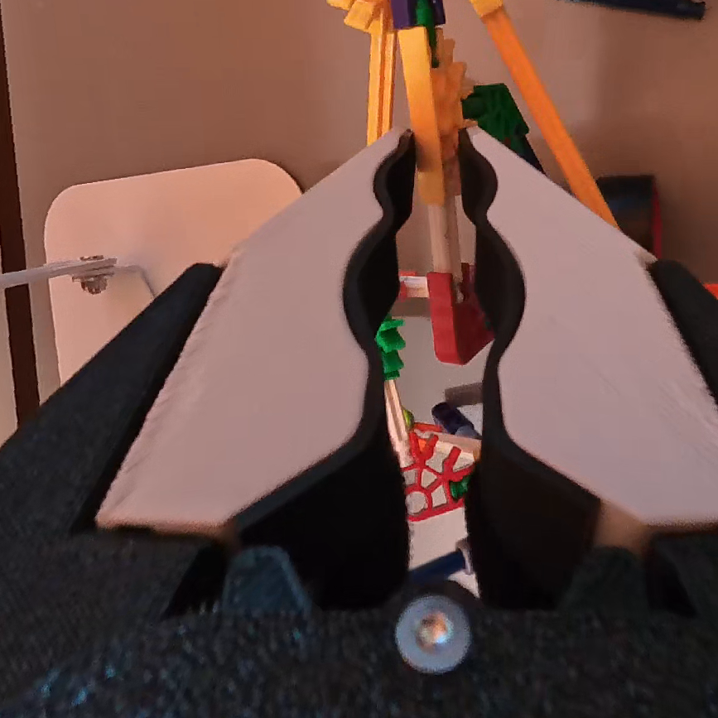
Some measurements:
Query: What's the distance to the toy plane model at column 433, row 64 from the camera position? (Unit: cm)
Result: 13.2 centimeters
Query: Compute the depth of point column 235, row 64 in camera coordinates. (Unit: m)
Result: 0.298 meters
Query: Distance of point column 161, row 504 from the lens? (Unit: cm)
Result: 7.2 centimeters
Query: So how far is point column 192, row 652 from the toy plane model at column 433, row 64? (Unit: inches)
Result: 4.5 inches
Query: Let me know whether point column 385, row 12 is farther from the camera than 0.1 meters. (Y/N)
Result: Y
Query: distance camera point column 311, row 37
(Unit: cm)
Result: 27.5 centimeters
